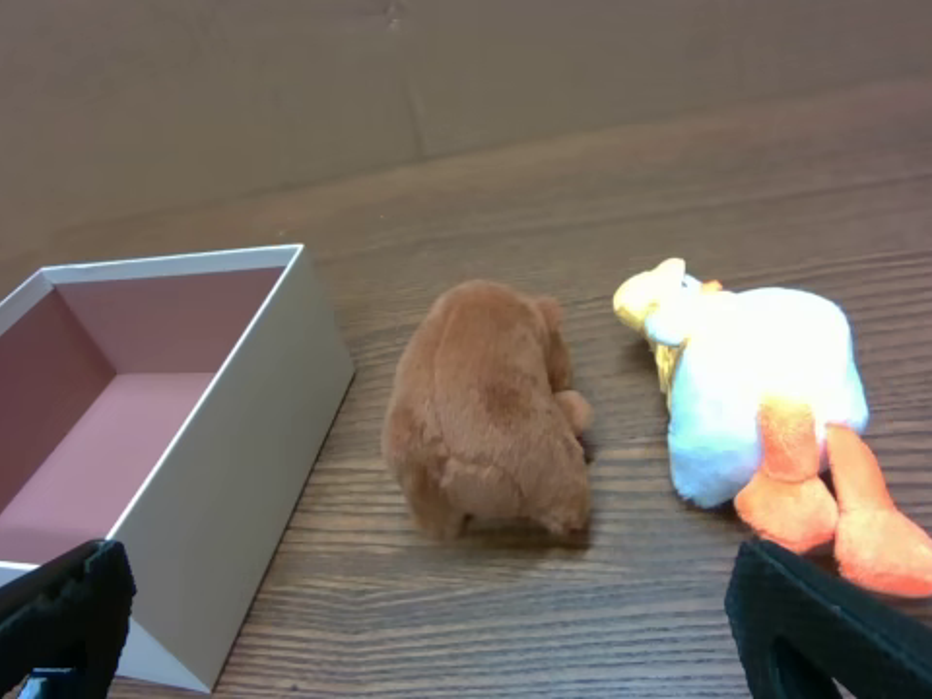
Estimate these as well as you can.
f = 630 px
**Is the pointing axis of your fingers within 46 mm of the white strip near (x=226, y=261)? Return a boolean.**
False

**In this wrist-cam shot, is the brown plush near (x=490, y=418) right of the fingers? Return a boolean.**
True

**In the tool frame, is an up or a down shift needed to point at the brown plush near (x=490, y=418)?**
down

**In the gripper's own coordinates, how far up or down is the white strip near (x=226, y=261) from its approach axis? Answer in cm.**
down: 3.0

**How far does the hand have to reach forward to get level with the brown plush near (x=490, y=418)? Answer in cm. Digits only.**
13.4

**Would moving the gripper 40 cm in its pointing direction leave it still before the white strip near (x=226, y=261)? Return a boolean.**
False

